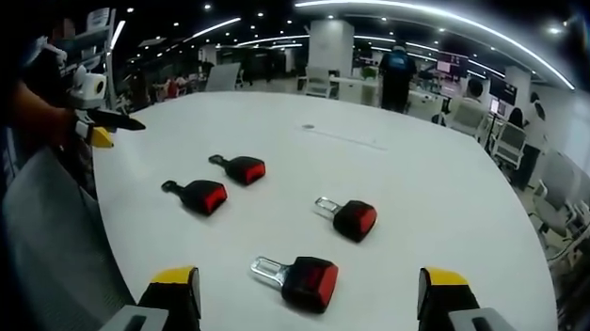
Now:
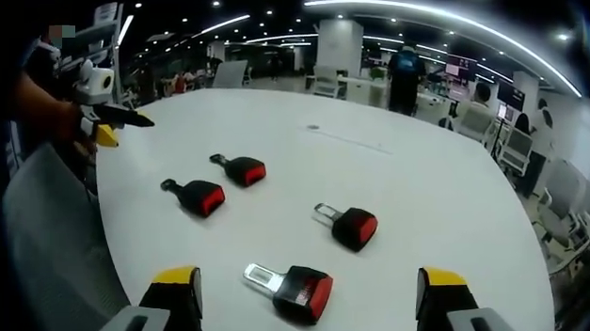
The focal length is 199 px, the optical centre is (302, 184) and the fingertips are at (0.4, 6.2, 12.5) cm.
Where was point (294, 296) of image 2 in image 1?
[302, 285]
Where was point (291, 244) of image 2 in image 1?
[294, 237]
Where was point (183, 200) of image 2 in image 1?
[186, 200]
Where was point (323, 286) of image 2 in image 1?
[329, 274]
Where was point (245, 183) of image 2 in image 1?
[245, 182]
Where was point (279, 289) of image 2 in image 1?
[286, 280]
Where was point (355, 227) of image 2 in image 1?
[355, 218]
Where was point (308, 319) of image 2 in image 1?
[316, 307]
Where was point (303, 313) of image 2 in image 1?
[312, 301]
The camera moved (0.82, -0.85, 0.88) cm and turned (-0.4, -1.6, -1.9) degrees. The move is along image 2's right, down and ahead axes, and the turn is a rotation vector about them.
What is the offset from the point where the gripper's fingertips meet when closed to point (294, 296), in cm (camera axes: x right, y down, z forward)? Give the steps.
Same point in image 1: (302, 285)
Lens distortion: too large to triangulate
Depth ≈ 15.5 cm
Right of the camera ≈ -0.7 cm
Down from the camera ≈ 9.8 cm
From the fingertips = (right, down, depth) − fingertips = (-0.7, 9.8, 15.5) − (0.4, 6.2, 12.5) = (-1.1, 3.6, 3.0) cm
Would the fingertips close on that exact spot? no
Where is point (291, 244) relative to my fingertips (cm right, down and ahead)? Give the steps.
Same point in image 1: (294, 237)
Lens distortion: small
With the camera's turn undone = (294, 237) rotated by (0.4, 1.6, 1.9) degrees = (298, 235)
Shift in y = 235 − 244 = -9 px, too small to triangulate
Depth ≈ 23.8 cm
Right of the camera ≈ -1.3 cm
Down from the camera ≈ 7.4 cm
From the fingertips = (right, down, depth) − fingertips = (-1.3, 7.4, 23.8) − (0.4, 6.2, 12.5) = (-1.7, 1.2, 11.3) cm
Would the fingertips close on that exact spot? no
